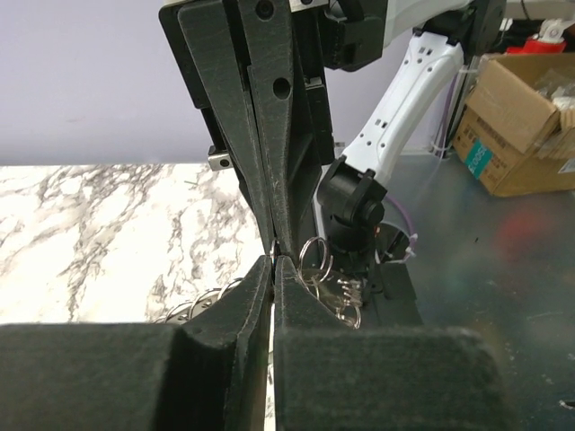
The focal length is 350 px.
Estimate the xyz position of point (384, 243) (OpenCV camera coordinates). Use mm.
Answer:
(154, 39, 576)

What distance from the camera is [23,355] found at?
1.26 inches

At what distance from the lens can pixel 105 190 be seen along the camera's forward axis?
66.9 cm

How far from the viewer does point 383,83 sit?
709 mm

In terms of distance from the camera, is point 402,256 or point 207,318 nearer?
point 207,318

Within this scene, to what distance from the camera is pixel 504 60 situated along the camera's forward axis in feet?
2.115

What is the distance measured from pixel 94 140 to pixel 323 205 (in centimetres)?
55.3

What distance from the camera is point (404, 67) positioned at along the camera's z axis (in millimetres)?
449

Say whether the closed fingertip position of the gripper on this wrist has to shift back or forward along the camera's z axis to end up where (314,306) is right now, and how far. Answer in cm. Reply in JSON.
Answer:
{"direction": "back", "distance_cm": 5.9}

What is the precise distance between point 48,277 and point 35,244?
8.4 centimetres

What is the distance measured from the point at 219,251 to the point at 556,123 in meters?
0.557

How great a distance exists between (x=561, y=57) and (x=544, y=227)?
12.93 inches

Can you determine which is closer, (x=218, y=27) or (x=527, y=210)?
(x=218, y=27)

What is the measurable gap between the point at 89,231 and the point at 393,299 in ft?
1.645

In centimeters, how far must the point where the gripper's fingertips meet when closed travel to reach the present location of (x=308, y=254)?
41.3

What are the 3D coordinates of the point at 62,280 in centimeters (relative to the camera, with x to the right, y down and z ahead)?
(-33.5, 9.0, 51.4)

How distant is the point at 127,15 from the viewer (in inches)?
23.46

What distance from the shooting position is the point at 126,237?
58.0 centimetres

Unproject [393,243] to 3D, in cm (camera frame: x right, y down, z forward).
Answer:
(16.9, 3.9, 57.5)

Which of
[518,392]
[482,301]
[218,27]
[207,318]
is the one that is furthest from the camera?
[482,301]

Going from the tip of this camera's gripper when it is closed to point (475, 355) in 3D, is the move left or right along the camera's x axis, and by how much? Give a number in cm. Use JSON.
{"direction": "right", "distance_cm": 2.4}

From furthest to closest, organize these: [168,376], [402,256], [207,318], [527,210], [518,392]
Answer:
1. [527,210]
2. [402,256]
3. [518,392]
4. [207,318]
5. [168,376]

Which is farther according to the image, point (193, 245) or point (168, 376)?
point (193, 245)

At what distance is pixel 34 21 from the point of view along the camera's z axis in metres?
0.597

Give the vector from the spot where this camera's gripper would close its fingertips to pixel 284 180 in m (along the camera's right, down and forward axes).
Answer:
(0.004, -0.036, 0.008)

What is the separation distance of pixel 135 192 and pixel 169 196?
69mm

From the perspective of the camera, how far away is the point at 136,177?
0.703 meters
